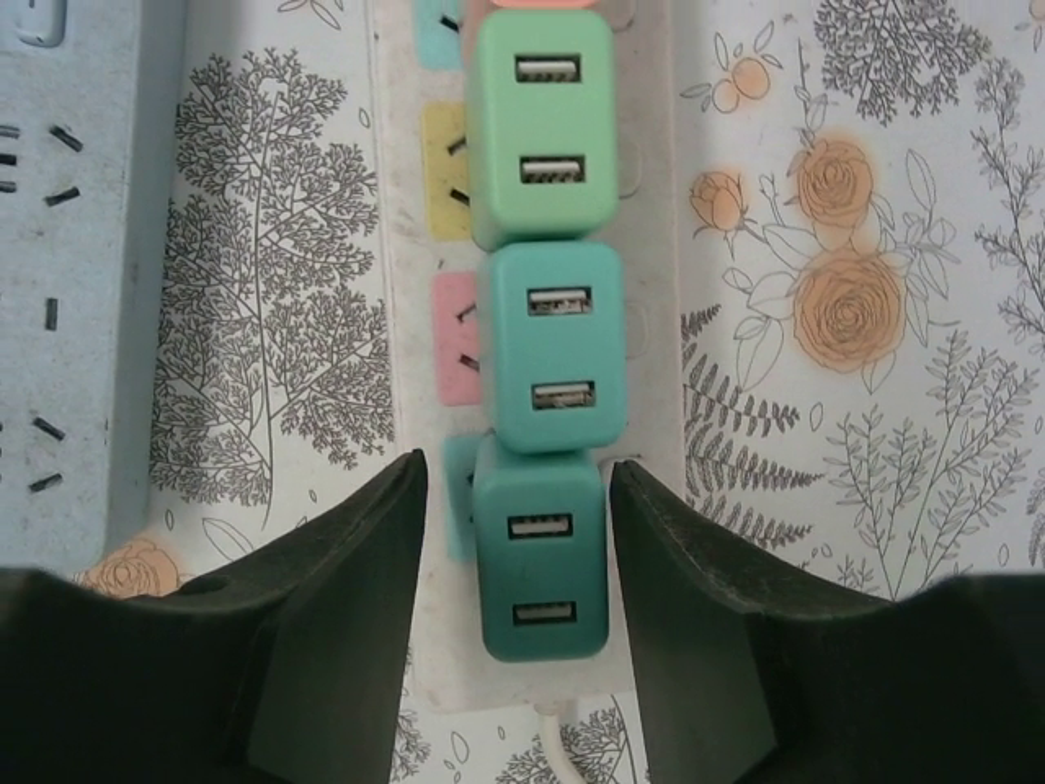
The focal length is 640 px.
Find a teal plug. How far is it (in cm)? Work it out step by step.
Pixel: (539, 507)
Endpoints: (538, 458), (543, 659)
Apparent span = √((543 − 538)² + (659 − 458)²) = 201 px
Actual span ≈ 4.0 cm
Depth = focal length × actual span ÷ apparent span = 640 × 4.0 ÷ 201 = 12.7 cm
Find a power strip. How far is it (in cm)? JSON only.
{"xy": [92, 69], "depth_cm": 15.1}
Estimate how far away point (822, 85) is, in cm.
20.2
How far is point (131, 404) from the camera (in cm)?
16.9
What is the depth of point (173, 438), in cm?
18.7
